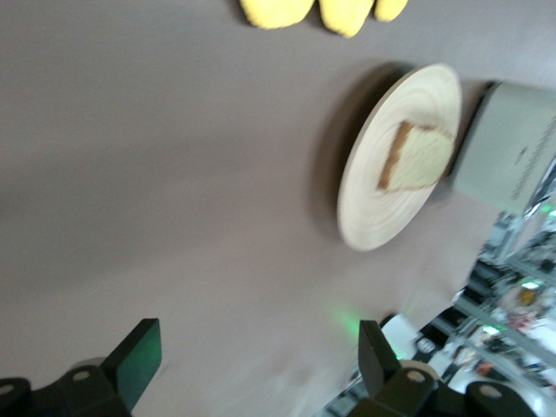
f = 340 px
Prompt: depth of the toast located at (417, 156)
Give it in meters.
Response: About 0.553 m

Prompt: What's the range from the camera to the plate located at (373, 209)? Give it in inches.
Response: About 22.6 in

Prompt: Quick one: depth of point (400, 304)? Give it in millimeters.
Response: About 987 mm

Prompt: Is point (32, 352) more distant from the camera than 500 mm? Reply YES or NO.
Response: NO

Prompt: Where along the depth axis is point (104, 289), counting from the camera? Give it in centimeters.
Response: About 33.0 cm

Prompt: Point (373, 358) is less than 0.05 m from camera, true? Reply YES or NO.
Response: NO

